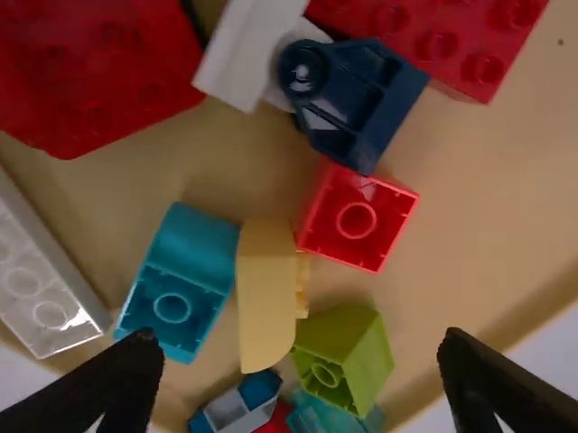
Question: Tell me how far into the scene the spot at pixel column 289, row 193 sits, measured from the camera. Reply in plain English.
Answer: In camera coordinates, the spot at pixel column 289, row 193 has a depth of 13.7 centimetres.

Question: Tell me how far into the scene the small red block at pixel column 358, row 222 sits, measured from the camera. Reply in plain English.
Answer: In camera coordinates, the small red block at pixel column 358, row 222 has a depth of 12.5 centimetres.

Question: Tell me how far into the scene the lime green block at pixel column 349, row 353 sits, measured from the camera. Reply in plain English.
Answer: In camera coordinates, the lime green block at pixel column 349, row 353 has a depth of 13.6 centimetres.

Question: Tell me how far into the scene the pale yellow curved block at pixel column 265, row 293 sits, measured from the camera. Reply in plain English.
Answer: In camera coordinates, the pale yellow curved block at pixel column 265, row 293 has a depth of 11.7 centimetres.

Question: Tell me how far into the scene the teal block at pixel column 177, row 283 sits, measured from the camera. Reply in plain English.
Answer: In camera coordinates, the teal block at pixel column 177, row 283 has a depth of 13.0 centimetres.

